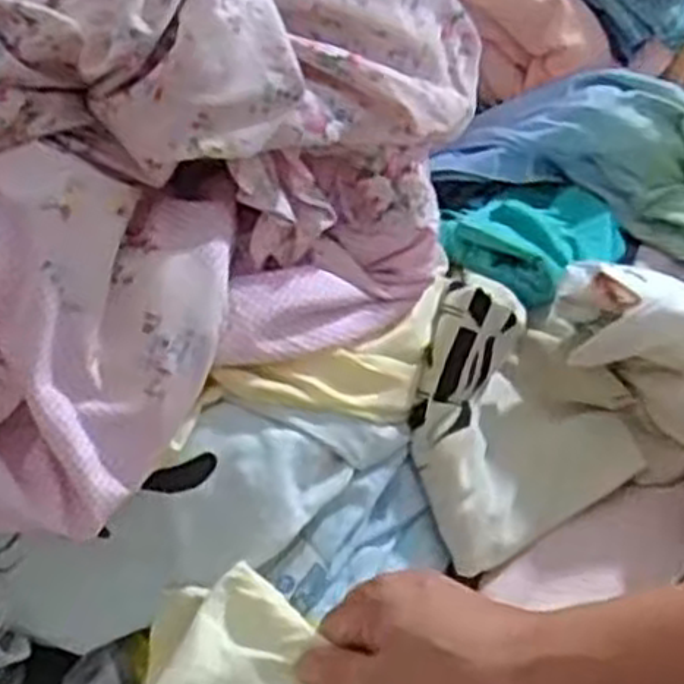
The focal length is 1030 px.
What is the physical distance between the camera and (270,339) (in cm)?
54.5

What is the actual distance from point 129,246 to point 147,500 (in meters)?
0.129

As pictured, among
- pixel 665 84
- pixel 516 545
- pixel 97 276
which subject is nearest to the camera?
pixel 97 276

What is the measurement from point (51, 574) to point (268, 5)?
309 mm

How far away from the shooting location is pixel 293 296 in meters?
0.556

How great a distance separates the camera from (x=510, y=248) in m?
0.692

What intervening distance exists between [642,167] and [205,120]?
1.518 feet

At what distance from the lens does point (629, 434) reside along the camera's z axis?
2.260 feet

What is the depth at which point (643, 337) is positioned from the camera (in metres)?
0.646

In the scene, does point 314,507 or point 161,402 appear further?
point 314,507

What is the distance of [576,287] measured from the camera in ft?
2.119

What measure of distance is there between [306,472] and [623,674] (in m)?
0.208

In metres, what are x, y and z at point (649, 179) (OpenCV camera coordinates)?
(0.253, -0.134, 0.826)

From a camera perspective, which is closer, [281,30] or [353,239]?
[281,30]

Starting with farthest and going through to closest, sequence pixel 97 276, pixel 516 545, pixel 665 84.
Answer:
pixel 665 84 → pixel 516 545 → pixel 97 276

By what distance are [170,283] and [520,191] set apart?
15.64 inches

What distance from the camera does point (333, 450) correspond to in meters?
0.570

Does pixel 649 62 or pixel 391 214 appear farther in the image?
pixel 649 62

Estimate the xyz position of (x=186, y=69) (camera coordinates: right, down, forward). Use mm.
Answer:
(-72, -126, 469)

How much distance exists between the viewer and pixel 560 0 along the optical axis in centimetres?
81.0

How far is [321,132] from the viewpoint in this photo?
528 mm

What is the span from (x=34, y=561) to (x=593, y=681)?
28.4 centimetres

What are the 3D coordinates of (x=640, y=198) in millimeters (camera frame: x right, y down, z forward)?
(247, -119, 831)
